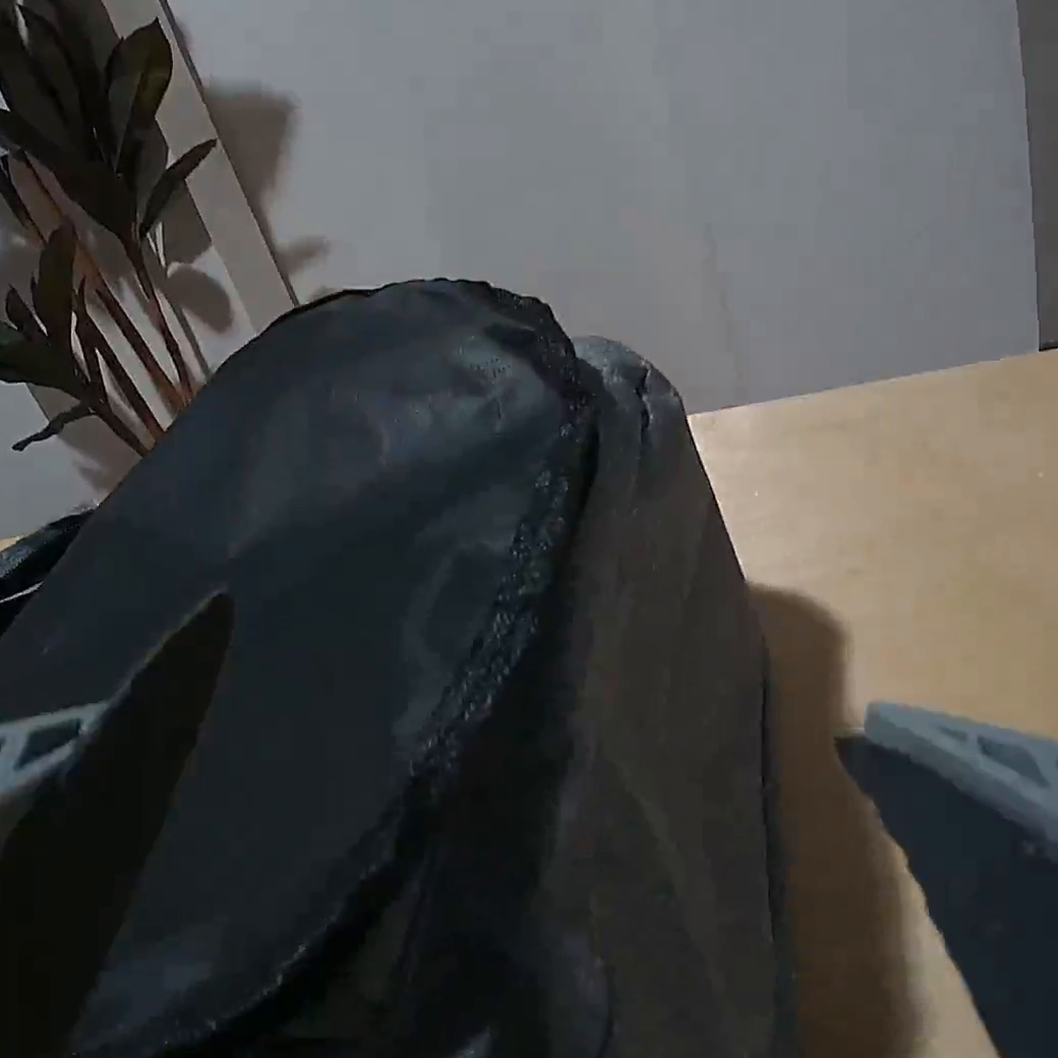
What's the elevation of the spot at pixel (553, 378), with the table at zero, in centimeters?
Approximately 18.0 centimetres
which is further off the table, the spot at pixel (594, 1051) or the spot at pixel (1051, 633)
The spot at pixel (594, 1051)
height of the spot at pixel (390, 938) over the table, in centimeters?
Approximately 17.6 centimetres
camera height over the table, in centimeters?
Approximately 30.2 centimetres
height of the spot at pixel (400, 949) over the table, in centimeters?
Approximately 17.3 centimetres
